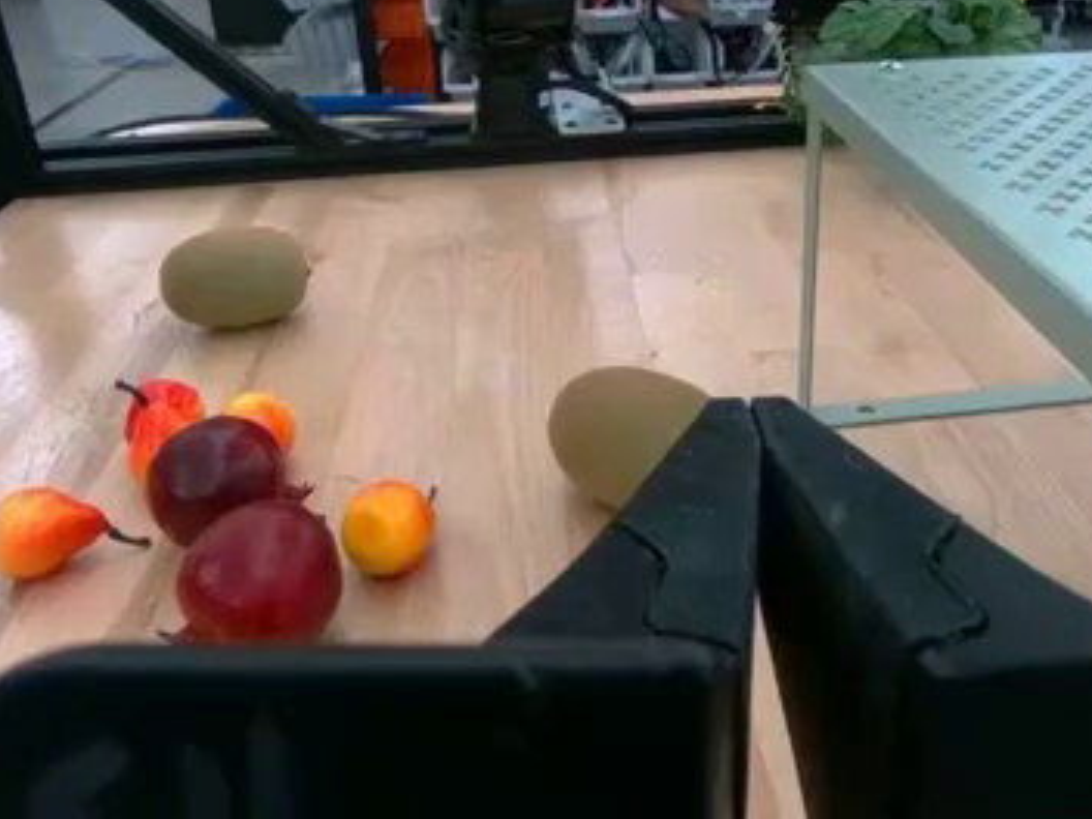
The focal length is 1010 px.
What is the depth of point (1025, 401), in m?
0.435
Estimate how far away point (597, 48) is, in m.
2.345
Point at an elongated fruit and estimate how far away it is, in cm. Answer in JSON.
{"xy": [54, 525], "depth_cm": 34.3}
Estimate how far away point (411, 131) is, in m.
0.773
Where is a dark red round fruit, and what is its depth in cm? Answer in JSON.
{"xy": [259, 566], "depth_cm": 29.4}
